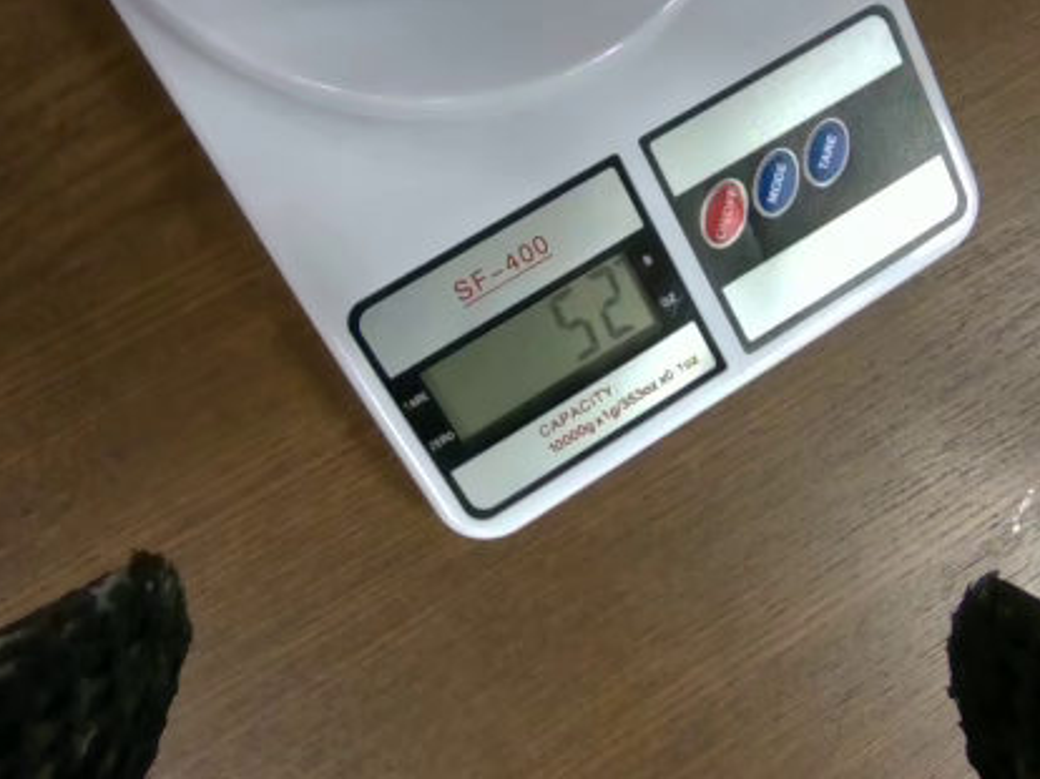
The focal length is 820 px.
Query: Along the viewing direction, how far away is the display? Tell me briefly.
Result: Roughly 18.1 centimeters.
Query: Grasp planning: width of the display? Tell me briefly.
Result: 1.8 centimeters or so.
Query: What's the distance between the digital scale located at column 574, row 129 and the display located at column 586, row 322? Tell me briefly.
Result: Estimated: 4.2 centimeters.
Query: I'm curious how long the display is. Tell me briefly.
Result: Somewhere around 5.1 centimeters.
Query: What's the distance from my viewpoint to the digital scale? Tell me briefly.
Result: Somewhere near 17.5 centimeters.
